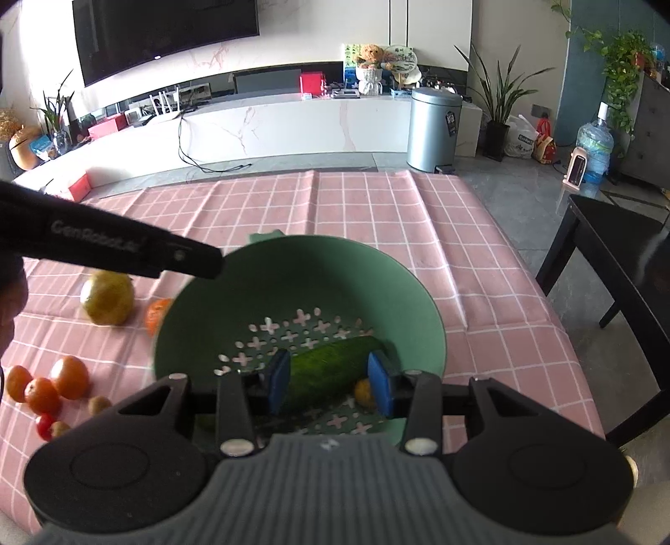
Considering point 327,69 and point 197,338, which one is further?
point 327,69

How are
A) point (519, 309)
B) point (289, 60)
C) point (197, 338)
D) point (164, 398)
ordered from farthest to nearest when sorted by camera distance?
1. point (289, 60)
2. point (519, 309)
3. point (197, 338)
4. point (164, 398)

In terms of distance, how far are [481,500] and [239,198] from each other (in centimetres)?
50.8

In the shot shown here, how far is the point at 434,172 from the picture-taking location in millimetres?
1429

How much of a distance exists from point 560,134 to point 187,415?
259.6 cm

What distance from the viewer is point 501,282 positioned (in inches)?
13.14

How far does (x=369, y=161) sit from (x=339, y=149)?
0.651ft

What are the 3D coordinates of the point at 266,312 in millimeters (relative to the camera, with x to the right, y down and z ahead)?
(-60, 29, 293)

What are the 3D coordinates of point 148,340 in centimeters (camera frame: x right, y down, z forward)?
(-19.2, 6.1, 28.9)

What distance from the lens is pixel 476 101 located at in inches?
60.17

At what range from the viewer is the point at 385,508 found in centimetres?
4.0

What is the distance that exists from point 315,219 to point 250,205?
11.4cm

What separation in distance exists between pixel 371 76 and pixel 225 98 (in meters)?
0.86

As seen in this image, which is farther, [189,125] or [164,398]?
[189,125]

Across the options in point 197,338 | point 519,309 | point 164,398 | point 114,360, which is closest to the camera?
point 164,398

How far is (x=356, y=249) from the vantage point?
0.26 meters

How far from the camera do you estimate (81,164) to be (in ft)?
4.89

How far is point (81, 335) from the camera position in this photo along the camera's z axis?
0.29 meters

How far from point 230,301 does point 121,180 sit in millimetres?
1969

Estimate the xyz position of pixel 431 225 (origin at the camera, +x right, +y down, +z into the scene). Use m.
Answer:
(0.136, -0.076, 0.405)

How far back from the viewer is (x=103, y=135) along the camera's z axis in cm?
151.2

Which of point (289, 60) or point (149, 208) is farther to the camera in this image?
point (289, 60)

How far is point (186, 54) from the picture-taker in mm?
1342
